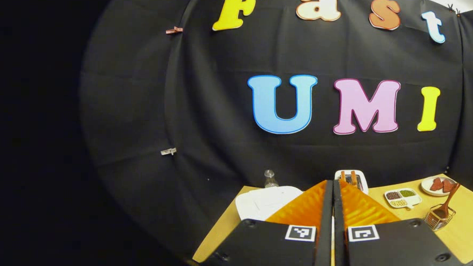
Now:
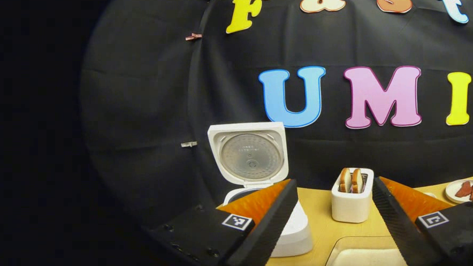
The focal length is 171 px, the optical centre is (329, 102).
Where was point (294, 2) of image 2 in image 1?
[290, 6]
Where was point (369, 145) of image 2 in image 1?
[353, 149]
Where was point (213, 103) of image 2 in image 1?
[193, 106]
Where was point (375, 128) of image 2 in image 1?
[359, 134]
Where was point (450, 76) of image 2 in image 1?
[423, 90]
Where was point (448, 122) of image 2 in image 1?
[418, 128]
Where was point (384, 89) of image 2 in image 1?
[369, 99]
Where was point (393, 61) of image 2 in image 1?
[378, 75]
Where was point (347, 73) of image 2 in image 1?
[337, 83]
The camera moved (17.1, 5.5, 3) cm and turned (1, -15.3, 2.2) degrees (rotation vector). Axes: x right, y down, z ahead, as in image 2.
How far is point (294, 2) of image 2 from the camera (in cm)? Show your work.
Same point in image 1: (290, 6)
Lens distortion: too large to triangulate
Depth by eye: about 78.4 cm
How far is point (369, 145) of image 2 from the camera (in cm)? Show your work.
Same point in image 1: (353, 149)
Lens distortion: too large to triangulate
Depth by eye: about 75.4 cm
